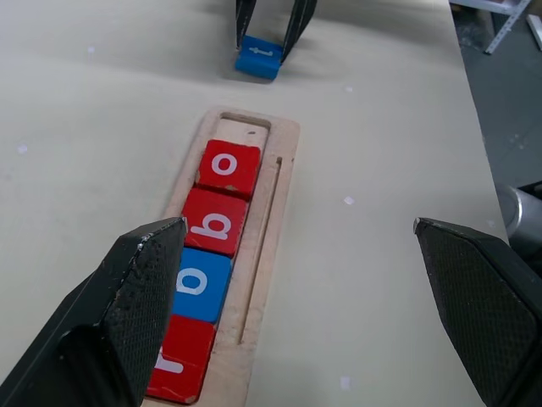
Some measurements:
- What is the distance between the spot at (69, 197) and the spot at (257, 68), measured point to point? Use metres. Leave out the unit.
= 0.144
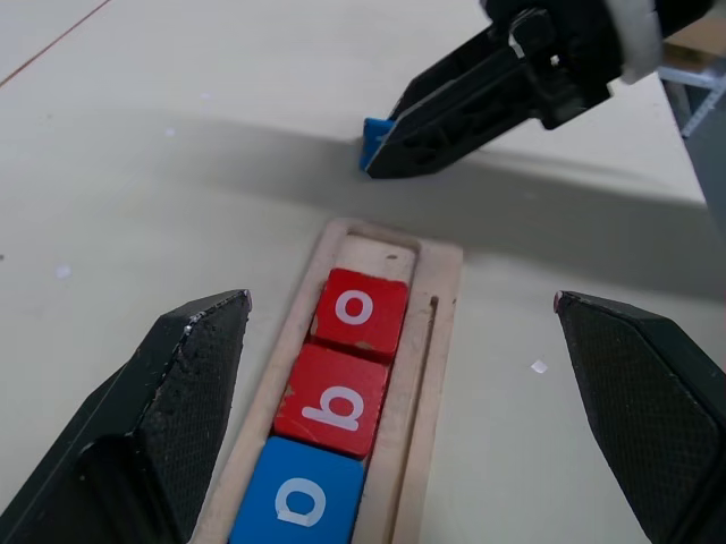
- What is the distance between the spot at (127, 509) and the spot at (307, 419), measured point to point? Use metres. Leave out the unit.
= 0.084
